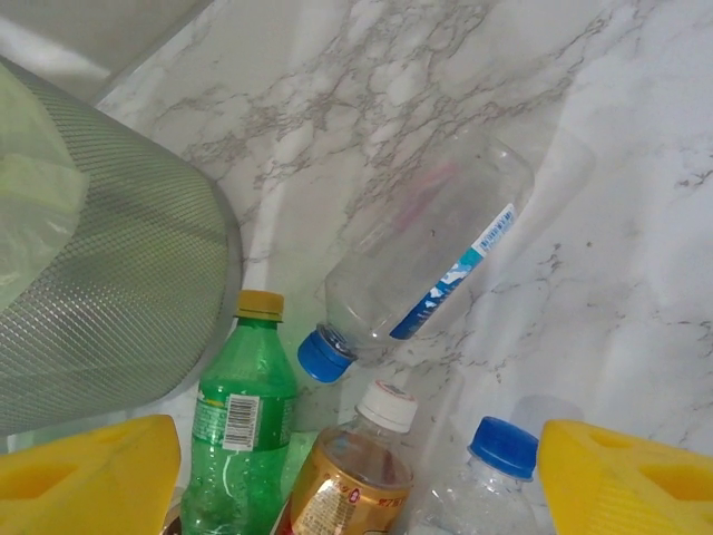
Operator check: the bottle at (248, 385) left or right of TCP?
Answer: left
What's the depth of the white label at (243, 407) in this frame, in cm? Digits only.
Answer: 25.2
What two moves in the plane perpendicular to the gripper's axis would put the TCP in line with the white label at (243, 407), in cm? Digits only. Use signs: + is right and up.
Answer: [-6.7, -10.5]
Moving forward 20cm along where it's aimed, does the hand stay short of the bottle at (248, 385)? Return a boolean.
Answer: false
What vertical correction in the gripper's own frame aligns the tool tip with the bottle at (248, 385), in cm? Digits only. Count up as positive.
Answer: -9.6
